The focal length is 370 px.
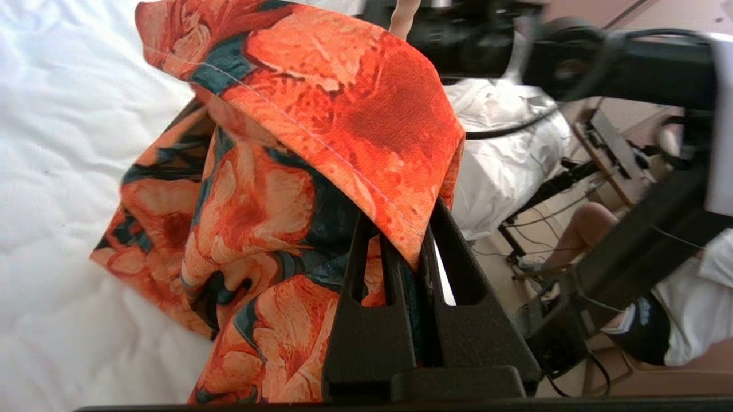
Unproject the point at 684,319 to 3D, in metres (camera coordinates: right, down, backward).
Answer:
(0.979, 0.332, -1.134)

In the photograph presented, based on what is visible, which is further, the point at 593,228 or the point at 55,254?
the point at 593,228

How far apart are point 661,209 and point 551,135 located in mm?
1063

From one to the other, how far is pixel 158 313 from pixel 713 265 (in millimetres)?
1364

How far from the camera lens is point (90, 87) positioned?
1.492ft

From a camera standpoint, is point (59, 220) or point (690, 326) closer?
point (59, 220)

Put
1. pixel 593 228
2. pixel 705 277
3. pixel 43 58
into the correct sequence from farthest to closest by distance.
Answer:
pixel 593 228 → pixel 705 277 → pixel 43 58

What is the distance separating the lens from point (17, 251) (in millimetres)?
338

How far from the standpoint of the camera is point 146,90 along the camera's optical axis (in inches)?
19.67

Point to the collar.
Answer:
(343, 115)

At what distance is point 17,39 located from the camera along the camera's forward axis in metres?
0.430

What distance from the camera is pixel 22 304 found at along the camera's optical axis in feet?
1.075

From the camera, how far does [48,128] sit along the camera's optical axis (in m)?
0.405

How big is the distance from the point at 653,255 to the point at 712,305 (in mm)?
1068

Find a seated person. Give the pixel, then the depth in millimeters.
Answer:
[658,320], 1151 millimeters

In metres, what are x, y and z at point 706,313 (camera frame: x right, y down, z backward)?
(1.022, 0.306, -1.107)

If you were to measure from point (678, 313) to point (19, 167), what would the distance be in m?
1.557

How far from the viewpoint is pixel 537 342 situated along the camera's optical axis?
1.592ft

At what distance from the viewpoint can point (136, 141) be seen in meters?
0.459
